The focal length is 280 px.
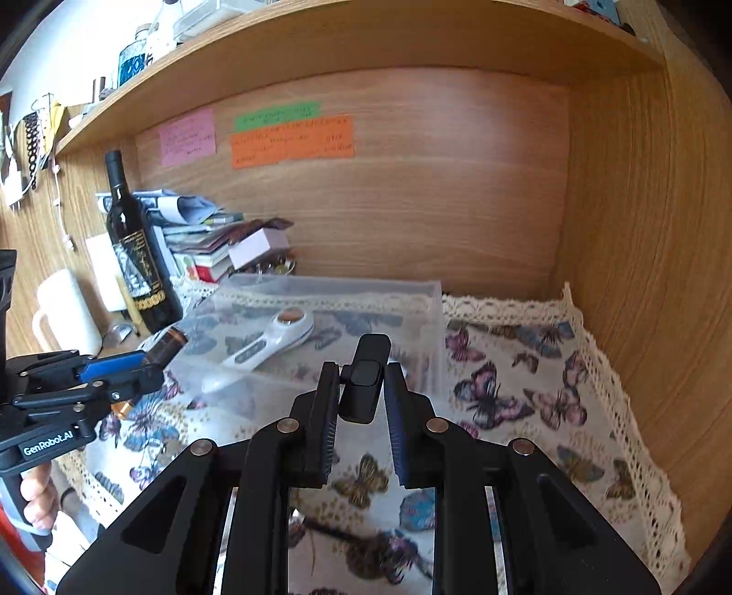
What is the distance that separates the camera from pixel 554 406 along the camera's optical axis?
0.218 metres

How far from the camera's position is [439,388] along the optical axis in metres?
0.260

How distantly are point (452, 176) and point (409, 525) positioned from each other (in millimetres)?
394

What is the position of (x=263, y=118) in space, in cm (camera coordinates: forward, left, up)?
(34.4, 14.4, 27.9)

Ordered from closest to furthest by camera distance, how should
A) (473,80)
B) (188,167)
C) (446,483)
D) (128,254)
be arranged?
(446,483) → (473,80) → (128,254) → (188,167)

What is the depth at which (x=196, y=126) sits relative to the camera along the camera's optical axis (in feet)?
1.174

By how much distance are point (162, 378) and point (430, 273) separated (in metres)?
0.382

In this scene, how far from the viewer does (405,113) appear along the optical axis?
31.1 cm

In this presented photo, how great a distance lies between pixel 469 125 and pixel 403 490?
0.411m

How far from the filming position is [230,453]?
0.067m

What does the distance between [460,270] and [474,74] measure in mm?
294

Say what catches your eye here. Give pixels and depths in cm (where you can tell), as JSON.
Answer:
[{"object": "bin", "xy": [435, 311]}, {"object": "lighter", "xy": [167, 346], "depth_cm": 15.7}]

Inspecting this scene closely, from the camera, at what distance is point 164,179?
16.67 inches

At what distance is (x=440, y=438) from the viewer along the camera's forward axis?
68mm

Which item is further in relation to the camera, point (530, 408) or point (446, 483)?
point (530, 408)

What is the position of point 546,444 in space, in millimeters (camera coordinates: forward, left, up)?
(184, -164, -123)

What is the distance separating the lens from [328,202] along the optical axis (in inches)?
15.85

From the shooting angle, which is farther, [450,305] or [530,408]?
[450,305]
